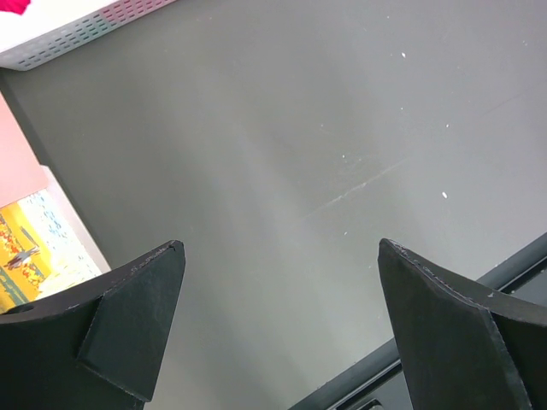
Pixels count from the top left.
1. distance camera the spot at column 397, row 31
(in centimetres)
I'd estimate 42 centimetres.
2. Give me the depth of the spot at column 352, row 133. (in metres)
Depth: 0.41 metres.
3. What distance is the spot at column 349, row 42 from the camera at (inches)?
16 inches or so.
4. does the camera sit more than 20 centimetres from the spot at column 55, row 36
Yep.
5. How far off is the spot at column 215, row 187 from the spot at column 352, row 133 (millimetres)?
Roughly 179 millimetres.
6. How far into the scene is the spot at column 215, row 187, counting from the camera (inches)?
Depth: 15 inches.
